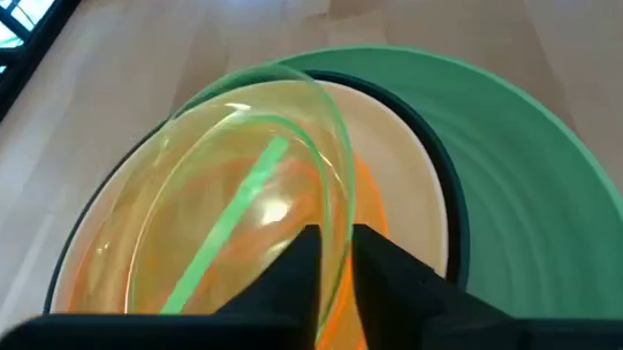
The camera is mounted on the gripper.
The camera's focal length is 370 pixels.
Operator: I'd like the distance from the camera to the lime plate at <244, 212>.
Options: 11 cm | 7 cm | 18 cm
Robot: 18 cm
Operator: How far into the scene is the spot at <591, 299>, counting from the camera?
Options: 29 cm | 13 cm | 6 cm | 3 cm
Robot: 13 cm
Operator: From where this photo was taken, how far away is the spot at <527, 132>?
Options: 16 cm | 8 cm
Robot: 16 cm
Operator: At what distance from the camera does the spot at <409, 40> appear?
Options: 28 cm | 16 cm
Robot: 28 cm
